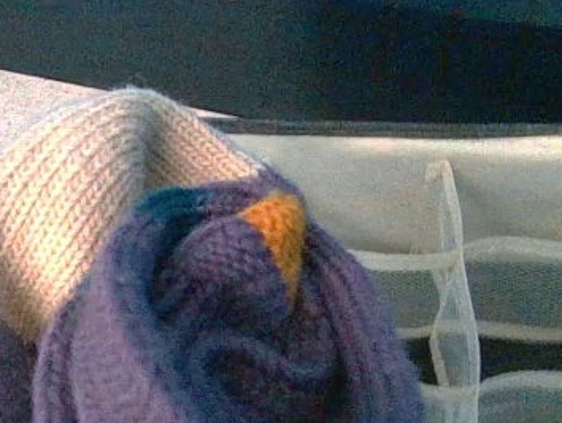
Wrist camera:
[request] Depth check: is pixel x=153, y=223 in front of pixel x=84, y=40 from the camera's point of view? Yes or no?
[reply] Yes
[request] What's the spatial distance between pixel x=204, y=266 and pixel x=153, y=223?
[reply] Around 7mm.
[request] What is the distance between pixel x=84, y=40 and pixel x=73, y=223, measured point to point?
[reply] roughly 445mm
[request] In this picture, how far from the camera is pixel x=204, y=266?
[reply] It's 63mm away.
